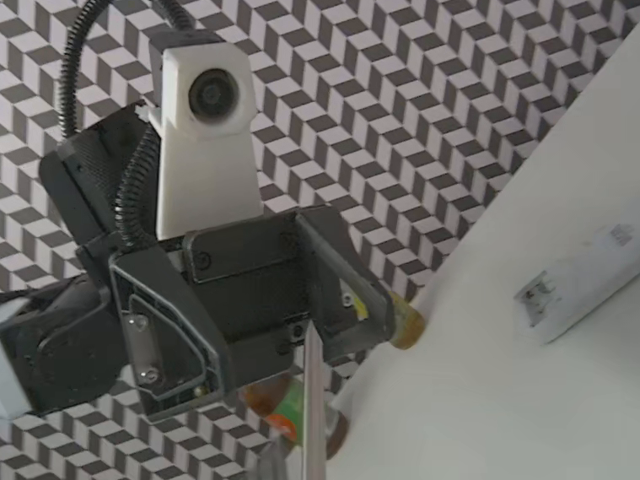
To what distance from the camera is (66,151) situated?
27.9cm

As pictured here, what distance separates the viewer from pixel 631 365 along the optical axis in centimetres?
36.3

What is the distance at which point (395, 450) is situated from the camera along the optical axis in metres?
0.51

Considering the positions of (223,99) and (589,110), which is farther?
(589,110)

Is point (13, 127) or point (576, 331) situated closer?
point (576, 331)

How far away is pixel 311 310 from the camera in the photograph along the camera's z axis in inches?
10.26

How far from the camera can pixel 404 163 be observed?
2.352 feet

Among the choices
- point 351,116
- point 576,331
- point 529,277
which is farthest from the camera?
point 351,116

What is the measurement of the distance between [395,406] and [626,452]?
0.26 m

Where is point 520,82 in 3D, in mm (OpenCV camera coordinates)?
(252, -186, 719)

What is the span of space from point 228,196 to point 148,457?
1.940 ft

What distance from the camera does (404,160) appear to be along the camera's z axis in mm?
716

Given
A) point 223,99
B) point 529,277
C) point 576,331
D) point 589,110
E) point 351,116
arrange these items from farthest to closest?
point 351,116, point 589,110, point 529,277, point 576,331, point 223,99

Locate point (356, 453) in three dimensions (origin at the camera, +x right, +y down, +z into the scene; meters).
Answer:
(0.036, 0.201, 0.566)

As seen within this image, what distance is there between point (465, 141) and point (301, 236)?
20.51 inches

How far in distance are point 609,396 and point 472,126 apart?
42.5 cm

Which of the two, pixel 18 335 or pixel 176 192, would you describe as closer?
pixel 176 192

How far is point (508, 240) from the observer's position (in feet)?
1.92

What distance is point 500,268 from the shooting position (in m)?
0.56

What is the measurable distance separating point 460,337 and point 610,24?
443mm

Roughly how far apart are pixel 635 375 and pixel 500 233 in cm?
26.6

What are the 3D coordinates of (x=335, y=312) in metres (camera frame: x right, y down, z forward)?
(0.007, 0.030, 0.244)

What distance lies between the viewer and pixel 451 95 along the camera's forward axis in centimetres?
71.0
